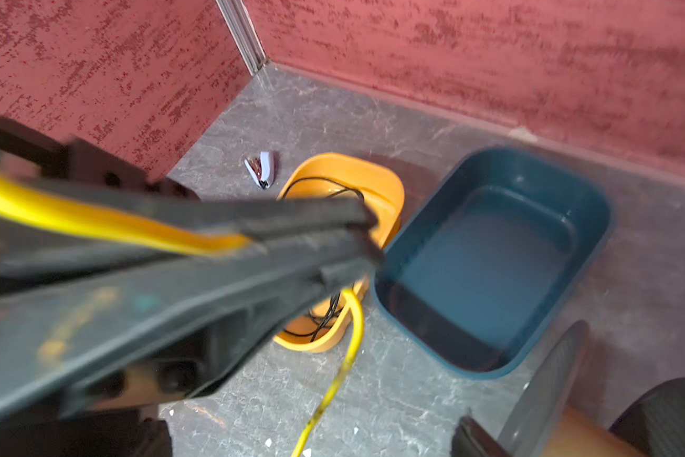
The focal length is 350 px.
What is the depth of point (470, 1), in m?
0.425
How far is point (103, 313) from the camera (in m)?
0.064
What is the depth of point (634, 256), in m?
0.386
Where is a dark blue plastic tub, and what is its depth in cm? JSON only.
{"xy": [489, 261], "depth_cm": 42.8}
